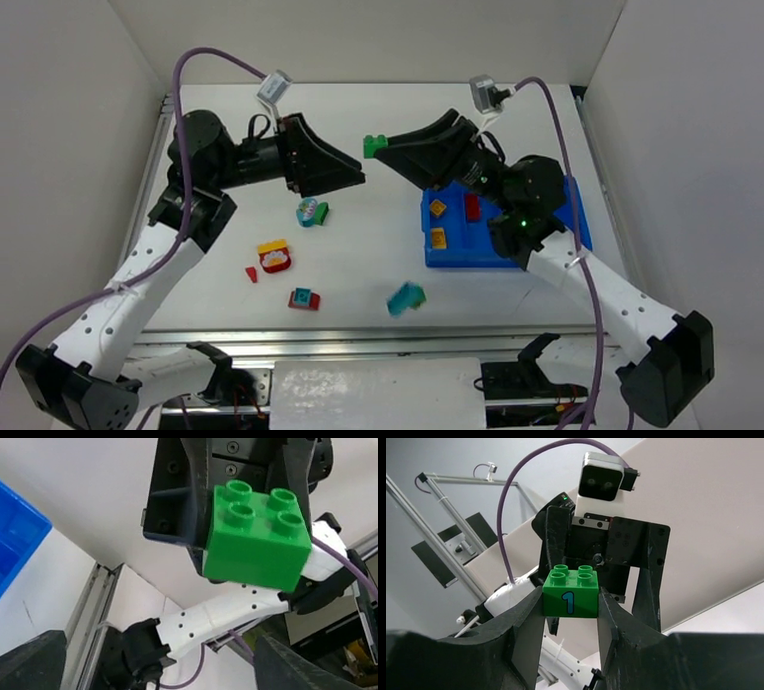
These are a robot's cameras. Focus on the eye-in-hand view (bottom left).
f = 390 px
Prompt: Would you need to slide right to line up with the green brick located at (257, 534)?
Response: Yep

